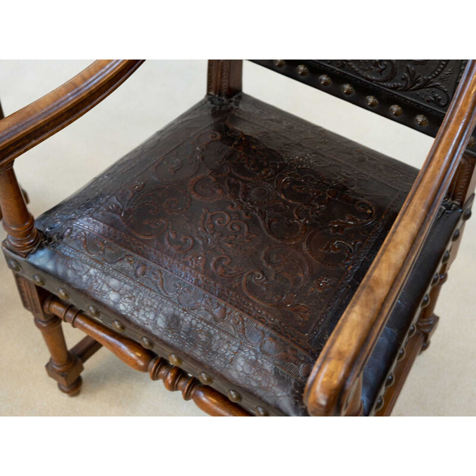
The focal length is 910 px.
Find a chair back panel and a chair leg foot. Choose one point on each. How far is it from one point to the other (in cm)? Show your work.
Chair back panel: pixel (383, 84), depth ≈ 161.1 cm
Chair leg foot: pixel (52, 338), depth ≈ 176.5 cm
Offset in the image plane ≈ 77.5 cm
Depth offset = 176.5 - 161.1 = 15.4 cm
Distance = sqrt(offset in the image plane^2 + depth offset^2) = sqrt(77.5^2 + 15.4^2) = 79.0 cm
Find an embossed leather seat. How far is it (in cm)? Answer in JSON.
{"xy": [233, 246], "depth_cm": 152.8}
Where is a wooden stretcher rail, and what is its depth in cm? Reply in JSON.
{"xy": [147, 362], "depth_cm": 156.1}
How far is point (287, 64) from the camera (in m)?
1.693
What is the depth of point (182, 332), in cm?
145.6
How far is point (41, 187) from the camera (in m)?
2.357
